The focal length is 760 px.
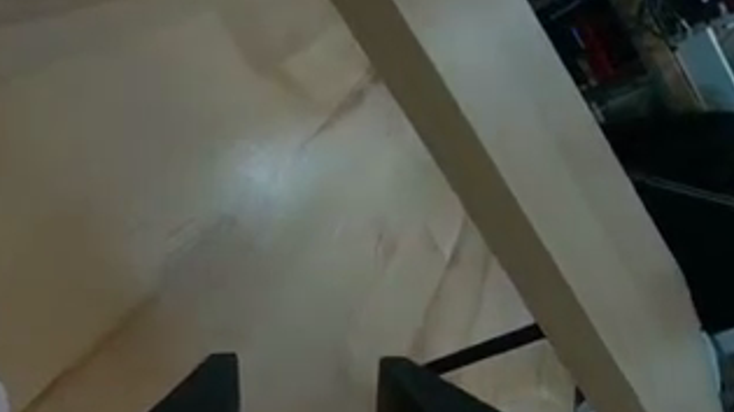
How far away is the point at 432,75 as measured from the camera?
0.173 meters

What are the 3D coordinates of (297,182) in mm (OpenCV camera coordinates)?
(-40, -13, 418)

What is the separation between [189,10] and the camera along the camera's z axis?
40.4 centimetres

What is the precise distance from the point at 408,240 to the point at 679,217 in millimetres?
274

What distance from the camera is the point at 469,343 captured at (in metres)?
0.529

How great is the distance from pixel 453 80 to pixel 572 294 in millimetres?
59

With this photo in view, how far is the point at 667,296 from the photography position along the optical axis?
300 mm

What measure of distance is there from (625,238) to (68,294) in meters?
0.194

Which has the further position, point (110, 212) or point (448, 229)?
point (448, 229)

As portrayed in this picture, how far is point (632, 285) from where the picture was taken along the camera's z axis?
9.92 inches

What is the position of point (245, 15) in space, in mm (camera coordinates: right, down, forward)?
(-75, -115, 461)

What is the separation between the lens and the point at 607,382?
195mm

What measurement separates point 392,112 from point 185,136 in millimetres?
285

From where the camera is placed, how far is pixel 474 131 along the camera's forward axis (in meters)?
0.178

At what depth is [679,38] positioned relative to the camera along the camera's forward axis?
2.387 meters

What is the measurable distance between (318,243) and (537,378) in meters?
0.289

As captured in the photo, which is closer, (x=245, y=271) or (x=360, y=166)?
(x=245, y=271)

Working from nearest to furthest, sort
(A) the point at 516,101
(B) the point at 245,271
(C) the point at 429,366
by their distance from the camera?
1. (A) the point at 516,101
2. (B) the point at 245,271
3. (C) the point at 429,366

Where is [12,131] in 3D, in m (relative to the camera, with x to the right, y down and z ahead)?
(-0.125, -0.027, 0.253)

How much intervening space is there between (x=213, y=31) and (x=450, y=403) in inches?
14.14

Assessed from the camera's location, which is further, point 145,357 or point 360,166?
point 360,166

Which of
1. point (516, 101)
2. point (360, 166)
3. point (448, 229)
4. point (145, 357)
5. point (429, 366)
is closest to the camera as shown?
point (516, 101)

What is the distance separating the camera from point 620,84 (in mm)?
2643
